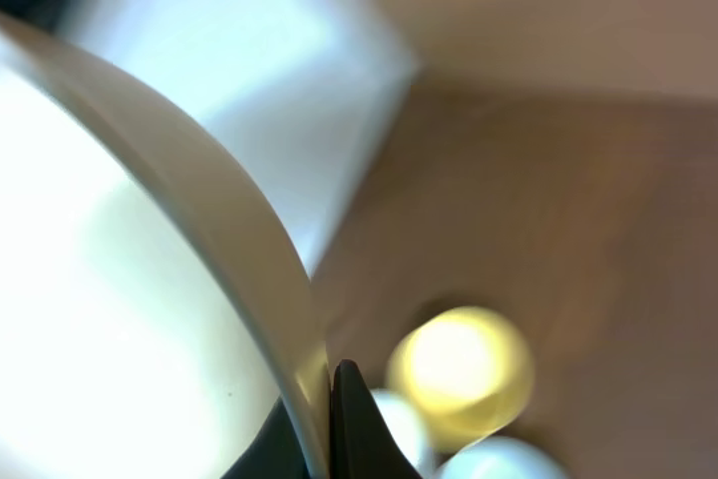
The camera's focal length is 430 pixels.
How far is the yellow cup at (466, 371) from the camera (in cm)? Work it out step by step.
Real size ≈ 13.9 cm
Opposite edges: (418, 409), (519, 332)
Apparent size = √((519 − 418)² + (409 − 332)²) = 127 px
Distance = focal length × real size ÷ apparent size = 430 × 13.9 ÷ 127 = 47.1 cm
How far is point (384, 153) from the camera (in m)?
0.584
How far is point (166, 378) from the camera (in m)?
0.136
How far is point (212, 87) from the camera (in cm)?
42.3
